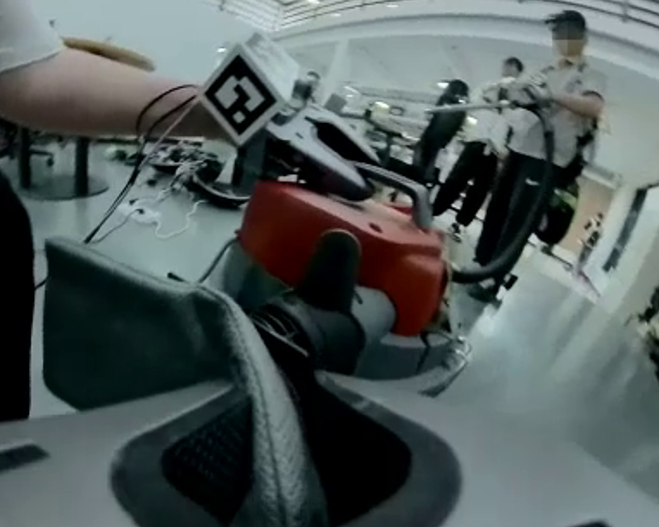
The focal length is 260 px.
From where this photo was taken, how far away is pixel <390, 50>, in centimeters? Approximately 364.0 cm.
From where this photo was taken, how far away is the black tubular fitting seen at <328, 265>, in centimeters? Approximately 15.0 cm.
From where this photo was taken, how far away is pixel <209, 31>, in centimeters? Approximately 292.5 cm.
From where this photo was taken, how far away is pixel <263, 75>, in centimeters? Approximately 18.1 cm.
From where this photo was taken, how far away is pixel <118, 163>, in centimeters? Approximately 171.3 cm.
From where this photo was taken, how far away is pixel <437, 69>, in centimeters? Approximately 387.0 cm.
